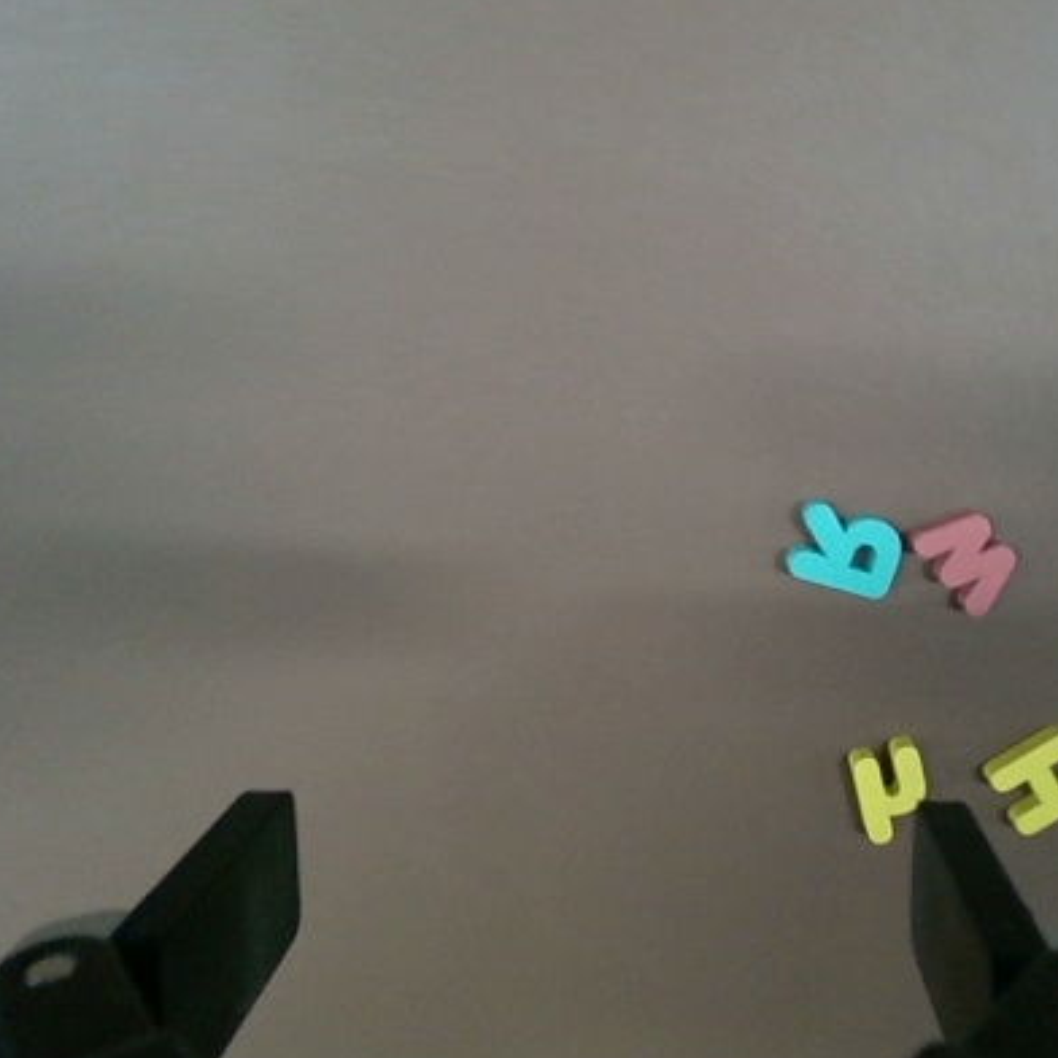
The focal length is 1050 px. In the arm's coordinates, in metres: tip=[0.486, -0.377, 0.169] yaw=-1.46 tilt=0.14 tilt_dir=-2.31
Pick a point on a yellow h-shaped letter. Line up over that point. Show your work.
Yellow h-shaped letter: at (1026, 765)
Where the gripper would land: (591, 546)
Gap right in the image ≈ 0.147 m
Gap up in the image ≈ -0.084 m
Image right, in the arm's axes = (cos(yaw), sin(yaw)) = (cos(-1.46), sin(-1.46)) = (0.111, -0.994)
Image up, in the arm's axes = (-sin(yaw), cos(yaw)) = (0.994, 0.111)
Move = gap right × image right + gap up × image up = 0.147 × (0.111, -0.994) + (-0.084) × (0.994, 0.111) = (-0.067, -0.155) m
Target = tip + move = (0.486, -0.377) + (-0.067, -0.155) = (0.419, -0.532) m
Distance to move = √((-0.067)² + (-0.155)²) = 0.169 m
Lined up before moving (within 0.02 m)? 0.169 ≥ 0.02, so no
